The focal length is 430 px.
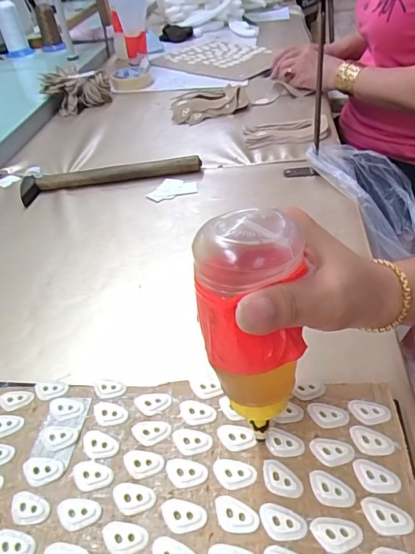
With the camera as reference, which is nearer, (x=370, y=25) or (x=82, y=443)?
(x=82, y=443)

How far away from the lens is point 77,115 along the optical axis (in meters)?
0.830

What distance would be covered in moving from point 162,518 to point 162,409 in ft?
0.227

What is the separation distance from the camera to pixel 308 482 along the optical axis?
9.88 inches

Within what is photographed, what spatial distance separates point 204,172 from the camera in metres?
0.607

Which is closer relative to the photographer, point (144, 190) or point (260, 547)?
point (260, 547)

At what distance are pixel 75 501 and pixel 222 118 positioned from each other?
0.650m

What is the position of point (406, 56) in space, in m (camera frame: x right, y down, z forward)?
(0.309, -0.342, 0.668)

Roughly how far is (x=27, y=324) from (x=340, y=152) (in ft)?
1.454

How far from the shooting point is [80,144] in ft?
2.461

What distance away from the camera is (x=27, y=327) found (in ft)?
1.334

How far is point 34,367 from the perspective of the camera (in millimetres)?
370

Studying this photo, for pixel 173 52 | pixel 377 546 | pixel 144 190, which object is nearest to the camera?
pixel 377 546

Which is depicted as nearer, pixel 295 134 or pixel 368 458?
pixel 368 458

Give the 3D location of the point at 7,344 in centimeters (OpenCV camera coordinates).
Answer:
(-18.1, 6.1, 38.9)

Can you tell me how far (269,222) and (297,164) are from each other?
0.423 m

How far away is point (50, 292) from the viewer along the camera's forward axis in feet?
1.461

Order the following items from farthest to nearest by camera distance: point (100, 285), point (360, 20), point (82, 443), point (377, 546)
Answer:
1. point (360, 20)
2. point (100, 285)
3. point (82, 443)
4. point (377, 546)

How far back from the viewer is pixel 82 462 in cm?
27.1

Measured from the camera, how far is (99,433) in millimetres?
286

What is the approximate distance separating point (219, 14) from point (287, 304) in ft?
4.296

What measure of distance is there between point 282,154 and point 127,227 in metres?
0.253

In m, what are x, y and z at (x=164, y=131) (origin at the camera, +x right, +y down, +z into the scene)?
(-0.072, -0.245, 0.727)
